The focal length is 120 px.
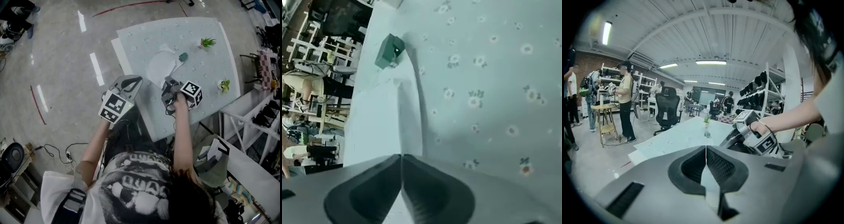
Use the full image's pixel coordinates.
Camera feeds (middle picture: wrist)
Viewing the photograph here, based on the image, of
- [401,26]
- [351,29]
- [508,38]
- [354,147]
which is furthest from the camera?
[351,29]

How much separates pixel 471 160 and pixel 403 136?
0.082 meters

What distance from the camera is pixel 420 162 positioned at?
95 millimetres

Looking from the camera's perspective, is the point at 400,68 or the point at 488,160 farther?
the point at 400,68

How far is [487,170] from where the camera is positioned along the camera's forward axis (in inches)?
3.58

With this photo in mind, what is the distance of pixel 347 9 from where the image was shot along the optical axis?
73.0 cm

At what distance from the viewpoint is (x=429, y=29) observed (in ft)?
0.481

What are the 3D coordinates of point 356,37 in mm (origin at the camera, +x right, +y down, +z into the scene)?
(-720, -841, 1067)

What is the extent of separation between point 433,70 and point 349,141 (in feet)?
0.956

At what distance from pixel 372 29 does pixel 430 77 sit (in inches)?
12.27

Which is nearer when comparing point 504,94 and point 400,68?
point 504,94

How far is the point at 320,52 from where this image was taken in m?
2.621

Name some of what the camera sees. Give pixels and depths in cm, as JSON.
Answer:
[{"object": "stapler", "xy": [390, 50], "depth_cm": 15.7}, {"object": "paper", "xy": [376, 123], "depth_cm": 19.4}]

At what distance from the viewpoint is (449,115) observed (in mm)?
119

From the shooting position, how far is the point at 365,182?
6.7 centimetres

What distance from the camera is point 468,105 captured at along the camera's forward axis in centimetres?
10.8

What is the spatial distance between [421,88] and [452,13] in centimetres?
10.6

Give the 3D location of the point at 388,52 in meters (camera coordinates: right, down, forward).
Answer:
(-0.046, -0.086, 0.155)
